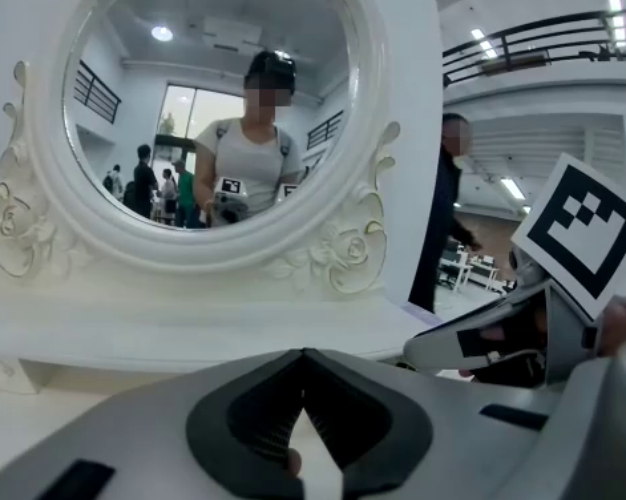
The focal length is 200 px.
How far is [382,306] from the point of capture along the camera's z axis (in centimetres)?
36.1

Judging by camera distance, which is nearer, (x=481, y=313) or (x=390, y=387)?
(x=390, y=387)

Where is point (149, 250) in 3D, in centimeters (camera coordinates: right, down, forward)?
(-19.3, 0.1, 19.8)

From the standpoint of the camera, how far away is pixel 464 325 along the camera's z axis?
118mm

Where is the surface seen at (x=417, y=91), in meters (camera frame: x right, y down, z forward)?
(0.241, -0.357, 0.358)

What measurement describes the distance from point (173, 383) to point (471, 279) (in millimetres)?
6723

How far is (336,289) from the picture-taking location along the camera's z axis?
0.333 metres

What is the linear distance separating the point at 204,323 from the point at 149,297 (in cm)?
9.1

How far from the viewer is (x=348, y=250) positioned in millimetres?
306

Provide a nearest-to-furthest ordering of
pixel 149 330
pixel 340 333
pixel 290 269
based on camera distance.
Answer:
1. pixel 149 330
2. pixel 340 333
3. pixel 290 269

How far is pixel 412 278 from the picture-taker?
497mm

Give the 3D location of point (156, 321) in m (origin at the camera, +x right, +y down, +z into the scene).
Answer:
(-0.184, 0.085, 0.193)

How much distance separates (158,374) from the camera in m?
0.139

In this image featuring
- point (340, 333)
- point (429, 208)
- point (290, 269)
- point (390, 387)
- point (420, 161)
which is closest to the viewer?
point (390, 387)

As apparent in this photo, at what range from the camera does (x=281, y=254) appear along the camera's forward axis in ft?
0.934

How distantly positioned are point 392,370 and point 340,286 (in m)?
0.257

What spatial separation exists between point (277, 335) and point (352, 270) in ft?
0.563

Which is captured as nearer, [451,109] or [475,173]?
[451,109]

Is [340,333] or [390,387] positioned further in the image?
[340,333]

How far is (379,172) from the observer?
1.048 feet

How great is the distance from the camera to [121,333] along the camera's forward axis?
0.152m

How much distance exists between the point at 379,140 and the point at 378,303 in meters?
0.288

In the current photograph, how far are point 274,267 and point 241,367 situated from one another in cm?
20.8
